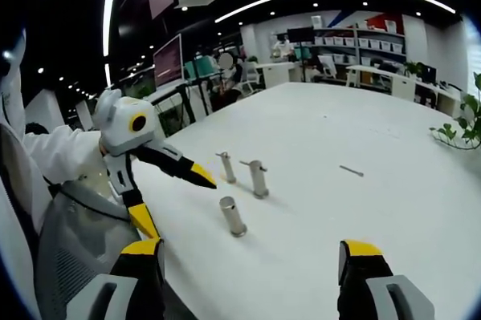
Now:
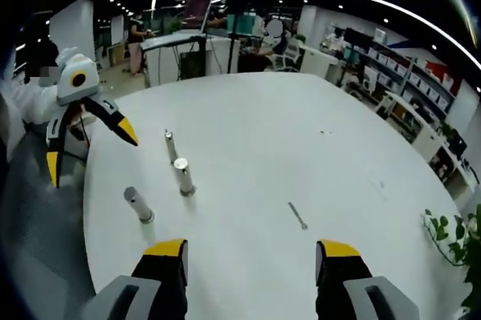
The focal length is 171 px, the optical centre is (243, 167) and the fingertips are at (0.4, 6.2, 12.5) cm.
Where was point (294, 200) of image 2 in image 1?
[341, 162]
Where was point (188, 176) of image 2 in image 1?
[263, 175]
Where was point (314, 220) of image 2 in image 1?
[364, 168]
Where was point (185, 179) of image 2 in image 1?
[260, 180]
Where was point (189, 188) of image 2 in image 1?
[264, 189]
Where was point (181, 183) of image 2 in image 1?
[255, 187]
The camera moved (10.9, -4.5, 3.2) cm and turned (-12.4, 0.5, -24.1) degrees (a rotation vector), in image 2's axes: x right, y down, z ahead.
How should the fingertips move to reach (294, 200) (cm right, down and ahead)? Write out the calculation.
Match in image 1: (341, 162)
Lens distortion: too large to triangulate
Depth ≈ 27.5 cm
Right of the camera ≈ 8.6 cm
Down from the camera ≈ 5.4 cm
Offset = (right, down, depth) - fingertips = (8.6, 5.4, 27.5) - (0.4, 6.2, 12.5) = (8.2, -0.8, 15.0) cm
If I closed now, would that point be between the fingertips? no
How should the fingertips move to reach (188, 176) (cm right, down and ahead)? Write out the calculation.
Match in image 1: (263, 175)
Lens distortion: small
Without the rotation = (263, 175) rotated by (12.4, -0.5, 24.1) degrees = (264, 146)
Parallax in x = 264 - 188 = 76 px
Pixels from centre = 264 - 243 = 21 px
Depth = (focal length · move right - pixels from centre · move ahead) / parallax = (171 · 10.9 - 21 · 3.2) / 76 = (1863.9 - 67.2) / 76 = 1796.7 / 76 = 23.6 cm
Right of the camera ≈ -7.8 cm
Down from the camera ≈ 1.2 cm
Offset = (right, down, depth) - fingertips = (-7.8, 1.2, 23.6) - (0.4, 6.2, 12.5) = (-8.2, -5.0, 11.1) cm
If I closed now, would that point be between the fingertips? no
